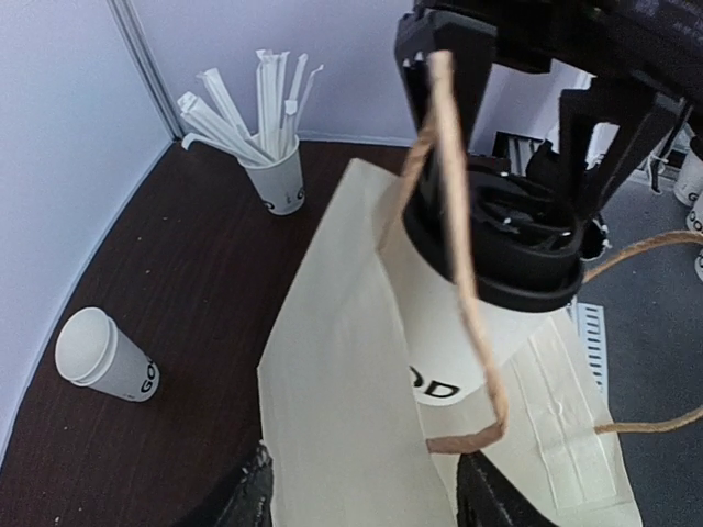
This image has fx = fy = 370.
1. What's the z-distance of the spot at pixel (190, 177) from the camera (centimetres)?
around 64.3 cm
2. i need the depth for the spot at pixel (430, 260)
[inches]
around 5.5 in
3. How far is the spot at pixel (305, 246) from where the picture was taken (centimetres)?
around 52.0 cm
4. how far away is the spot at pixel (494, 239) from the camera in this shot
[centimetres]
around 12.6 cm
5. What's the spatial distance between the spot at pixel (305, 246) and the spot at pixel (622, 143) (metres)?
around 0.444 m
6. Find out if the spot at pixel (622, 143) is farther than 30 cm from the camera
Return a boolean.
false
